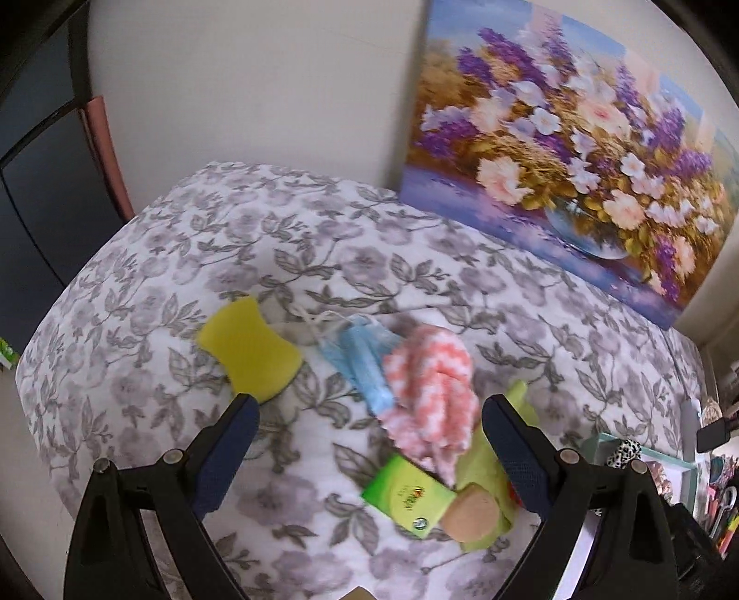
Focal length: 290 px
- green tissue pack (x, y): (x=407, y=498)
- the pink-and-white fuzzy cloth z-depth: 20.7 centimetres
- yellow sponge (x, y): (x=249, y=354)
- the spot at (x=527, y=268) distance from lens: 38.5 centimetres
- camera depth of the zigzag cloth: Not visible
